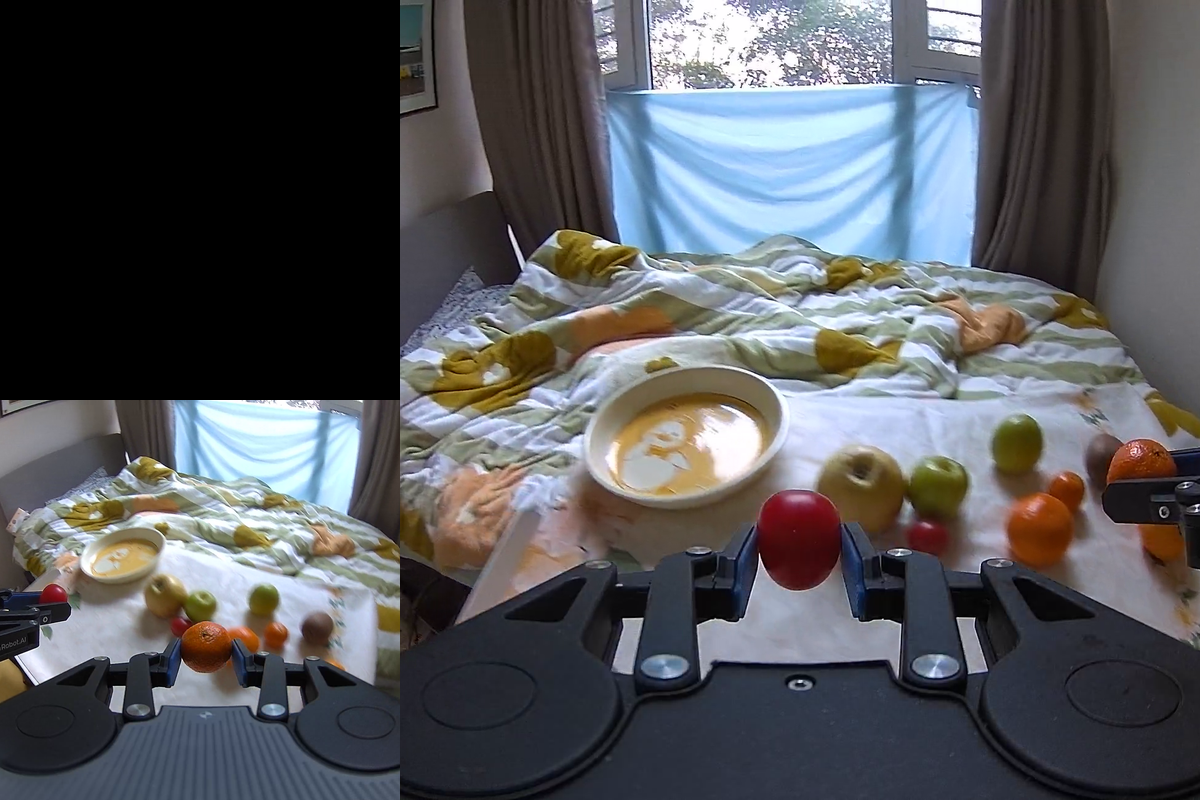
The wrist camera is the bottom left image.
> How far apart, point to point, are point (300,407) and the dimpled orange citrus fruit near (207,646)? (Unit: millimetres) Use a full sentence.
The distance separating point (300,407) and the dimpled orange citrus fruit near (207,646) is roughly 1528 mm.
> Looking at this photo, is point (388,503) or the brown kiwi near (317,627) farther from where the picture was taken? Use a full sentence.
For point (388,503) versus the brown kiwi near (317,627), the deeper object is point (388,503).
> Give an estimate of the distance between point (110,607) and the brown kiwi near (317,627). (Unit: millimetres) Use a full sentence.
Between point (110,607) and the brown kiwi near (317,627), the distance is 342 mm.
> Along the viewing direction, how far away is the dimpled orange citrus fruit near (207,646)? (Unit: millimetres) Use a full sentence.
The image puts the dimpled orange citrus fruit near (207,646) at a depth of 127 mm.
> Where along the depth axis is point (300,407), counting from the camera? (Unit: millimetres) Use a full sentence.
Judging by eye, point (300,407) is 904 mm from the camera.
> Which is nearer to us in this shot, point (52,481) or point (110,607)? Use a full sentence.
Between point (52,481) and point (110,607), the one more in the foreground is point (110,607).
> Depth estimate for point (180,406), please. (Unit: millimetres) Use a full sentence.
The range from the camera to point (180,406) is 1202 mm.
> What distance is point (51,556) from the camera at? (Unit: millimetres) Use a full sentence.
The distance from the camera to point (51,556) comes out to 858 mm.
